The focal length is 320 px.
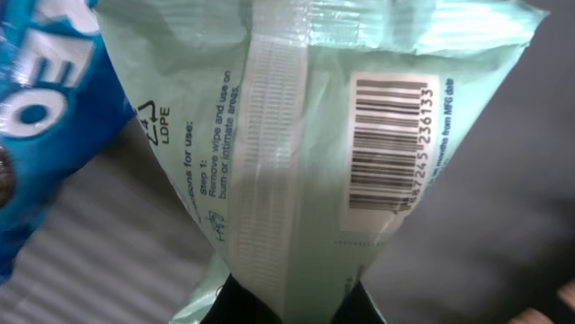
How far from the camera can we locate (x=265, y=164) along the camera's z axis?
67 mm

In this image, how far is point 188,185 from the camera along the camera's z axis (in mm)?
70

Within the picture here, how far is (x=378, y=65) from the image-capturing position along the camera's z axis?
0.073 meters

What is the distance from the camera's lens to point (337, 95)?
0.069 m

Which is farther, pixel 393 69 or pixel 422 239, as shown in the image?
pixel 422 239

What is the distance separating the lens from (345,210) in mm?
67

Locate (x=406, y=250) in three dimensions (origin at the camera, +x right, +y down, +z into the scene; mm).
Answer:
(57, 42, 151)

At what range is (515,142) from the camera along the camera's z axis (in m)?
0.130

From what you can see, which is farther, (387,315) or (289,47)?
(387,315)

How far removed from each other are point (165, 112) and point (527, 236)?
0.161 meters

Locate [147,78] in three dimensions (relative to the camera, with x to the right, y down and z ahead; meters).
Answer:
(-0.033, -0.020, 0.075)

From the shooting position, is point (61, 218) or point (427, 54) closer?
point (427, 54)

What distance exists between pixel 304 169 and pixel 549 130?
12.0 cm

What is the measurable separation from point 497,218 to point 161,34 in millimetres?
153

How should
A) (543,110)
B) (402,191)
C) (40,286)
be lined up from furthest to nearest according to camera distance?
(40,286), (543,110), (402,191)

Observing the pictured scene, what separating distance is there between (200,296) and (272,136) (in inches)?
5.41

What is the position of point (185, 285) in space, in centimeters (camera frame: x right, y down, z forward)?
(-5.4, 6.5, 17.0)

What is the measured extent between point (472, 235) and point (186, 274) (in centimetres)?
14.2

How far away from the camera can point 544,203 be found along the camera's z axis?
138mm

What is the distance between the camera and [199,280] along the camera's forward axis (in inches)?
6.64

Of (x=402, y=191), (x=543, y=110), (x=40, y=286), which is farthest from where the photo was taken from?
(x=40, y=286)

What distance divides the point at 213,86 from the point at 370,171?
0.039 meters

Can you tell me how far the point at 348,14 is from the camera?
0.079m
